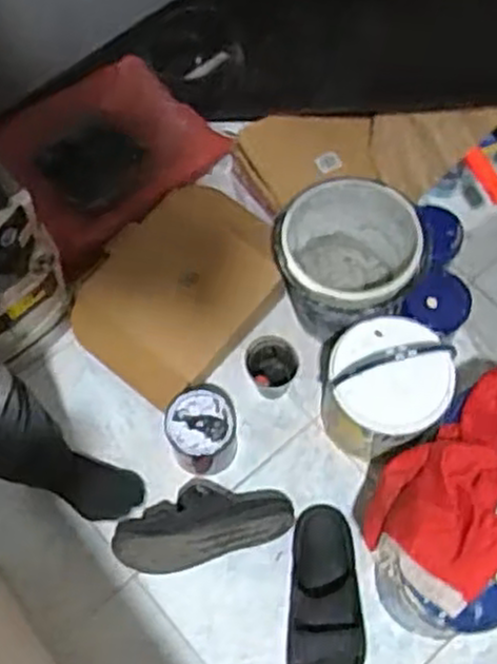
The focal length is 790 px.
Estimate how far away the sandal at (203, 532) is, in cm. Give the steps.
Opposite edges: (112, 551), (285, 494)
Actual span: about 28.8 cm
Apparent span = sqrt((285 - 112)^2 + (551 - 494)^2) = 182 px
Depth = focal length * actual span / apparent span = 790 * 28.8 / 182 = 125.0 cm
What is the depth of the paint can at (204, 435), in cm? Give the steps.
Opposite edges: (200, 384), (200, 475)
Actual span: about 14.8 cm
Apparent span = 475 - 384 = 91 px
Depth = focal length * actual span / apparent span = 790 * 14.8 / 91 = 128.5 cm
